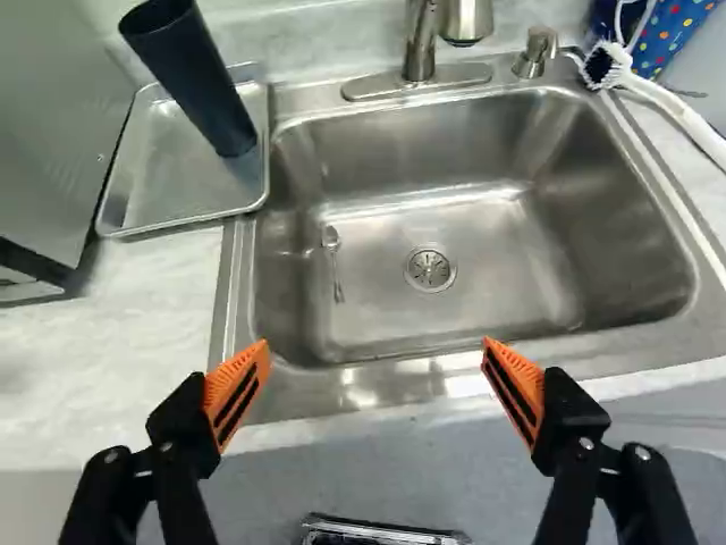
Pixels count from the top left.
### Tell me how wide the drain at (429, 269) is.
approx. 0.095 m

### What is the depth value of the drain at (429, 269)?
approx. 0.524 m

### hey which is further back, the sink at (546, 250) or the shallow metal tray at (153, 170)
the sink

### Say the depth of the spoon at (335, 262).
approx. 0.542 m

